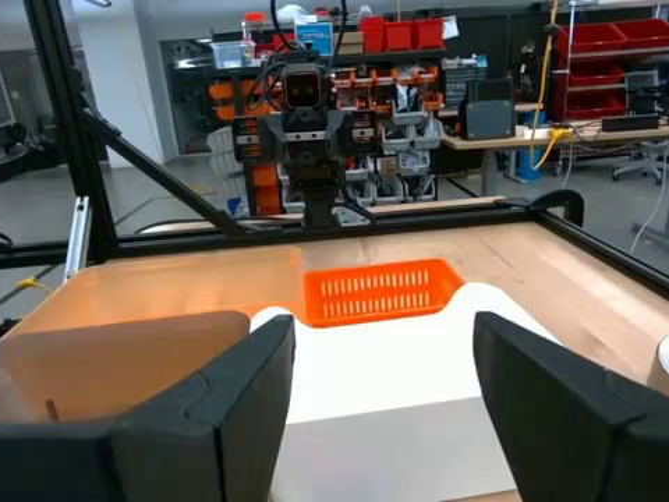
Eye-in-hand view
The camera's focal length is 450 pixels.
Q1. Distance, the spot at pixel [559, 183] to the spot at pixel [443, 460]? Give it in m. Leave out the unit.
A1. 4.027

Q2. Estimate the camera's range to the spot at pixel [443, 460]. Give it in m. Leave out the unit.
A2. 0.275

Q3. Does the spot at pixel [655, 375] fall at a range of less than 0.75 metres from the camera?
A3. Yes.

